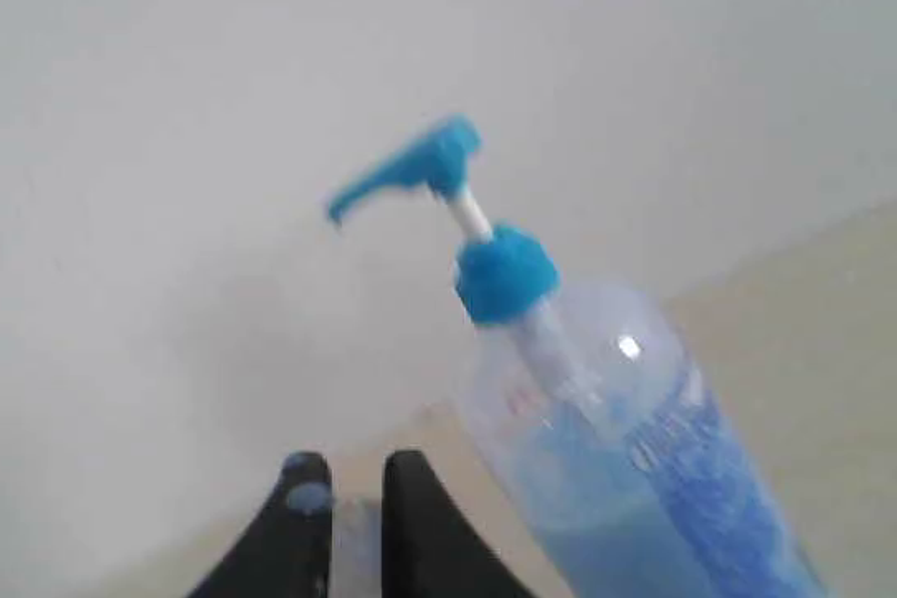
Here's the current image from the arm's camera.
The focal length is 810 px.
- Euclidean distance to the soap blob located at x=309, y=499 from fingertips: 0.7 inches.
